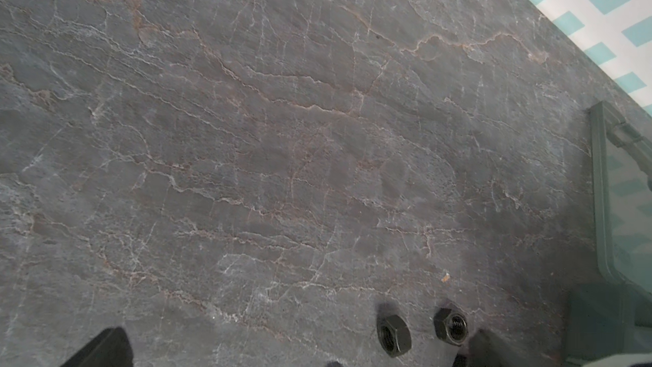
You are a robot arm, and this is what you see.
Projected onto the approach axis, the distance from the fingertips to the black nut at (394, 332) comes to 8 cm.
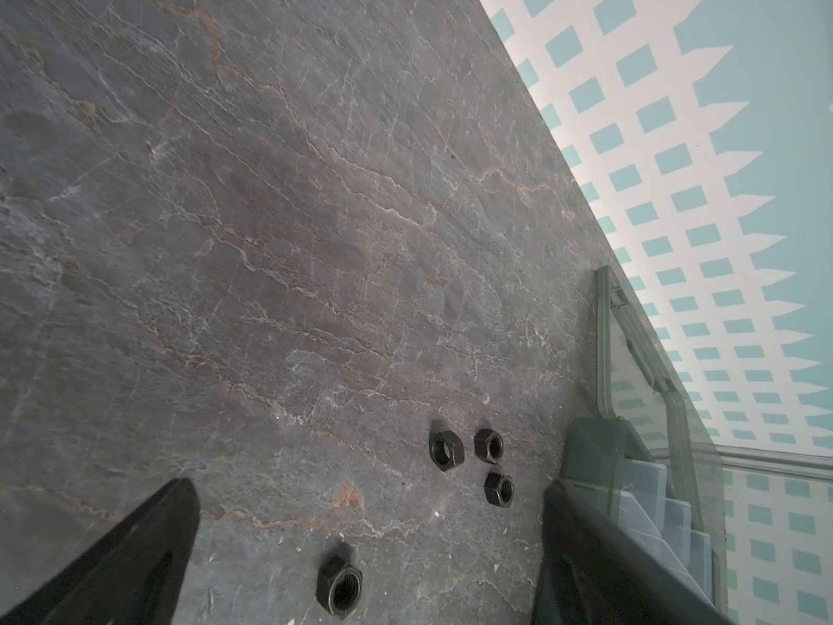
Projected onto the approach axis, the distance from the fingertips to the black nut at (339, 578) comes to 4 cm.
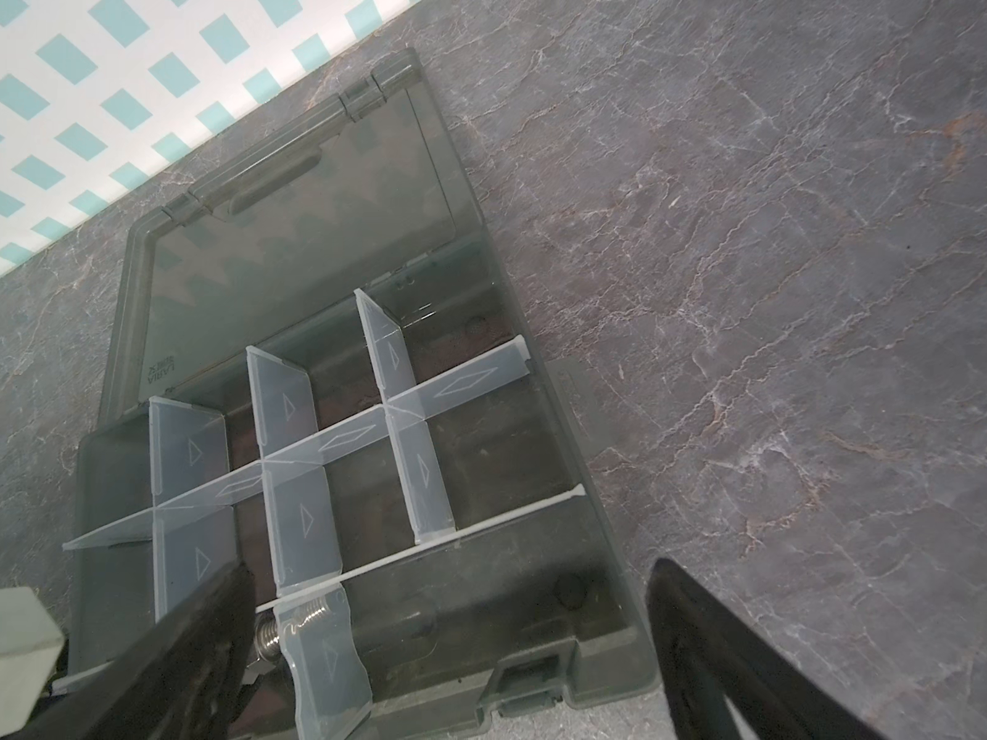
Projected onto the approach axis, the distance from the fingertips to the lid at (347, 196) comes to 28 cm.
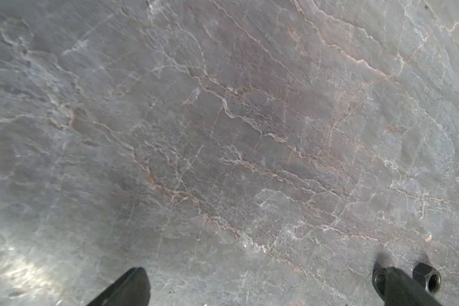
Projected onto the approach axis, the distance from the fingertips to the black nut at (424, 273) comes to 7 cm.
